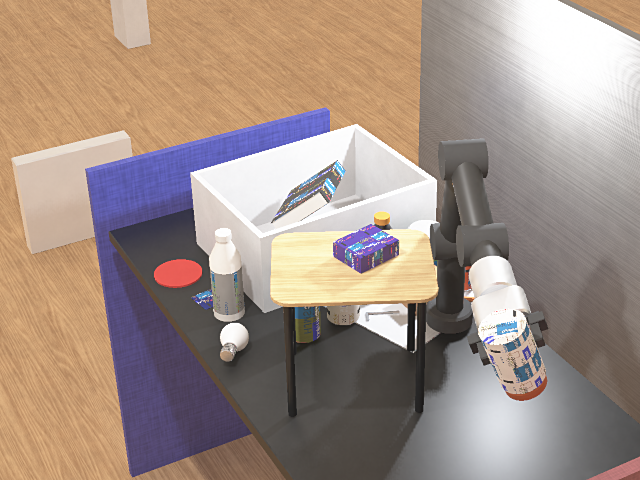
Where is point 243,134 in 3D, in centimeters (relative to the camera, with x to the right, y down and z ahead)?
(-17.3, -23.8, 270.0)

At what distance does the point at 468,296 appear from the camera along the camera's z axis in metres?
2.330

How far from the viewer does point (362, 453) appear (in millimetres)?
1961

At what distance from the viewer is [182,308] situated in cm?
232.4

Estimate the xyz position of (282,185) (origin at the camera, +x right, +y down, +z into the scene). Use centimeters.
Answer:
(-8.0, -11.6, 255.8)

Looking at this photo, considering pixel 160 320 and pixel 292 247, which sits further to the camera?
pixel 160 320

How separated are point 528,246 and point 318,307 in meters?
0.610

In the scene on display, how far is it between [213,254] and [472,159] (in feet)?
1.765

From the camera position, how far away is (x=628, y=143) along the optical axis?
2.192 metres

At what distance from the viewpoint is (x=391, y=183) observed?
8.274 ft

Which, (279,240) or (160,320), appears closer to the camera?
(279,240)

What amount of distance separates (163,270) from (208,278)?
97 millimetres

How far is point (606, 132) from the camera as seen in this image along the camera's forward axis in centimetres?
224.0

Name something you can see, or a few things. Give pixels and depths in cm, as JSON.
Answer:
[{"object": "bottle", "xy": [226, 278], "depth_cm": 223.1}, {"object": "box", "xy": [366, 248], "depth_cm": 197.1}]

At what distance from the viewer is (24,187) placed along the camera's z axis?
3794mm

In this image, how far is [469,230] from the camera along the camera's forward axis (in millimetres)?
1905

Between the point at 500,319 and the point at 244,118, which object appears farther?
the point at 244,118

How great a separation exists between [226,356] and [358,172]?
0.655 meters
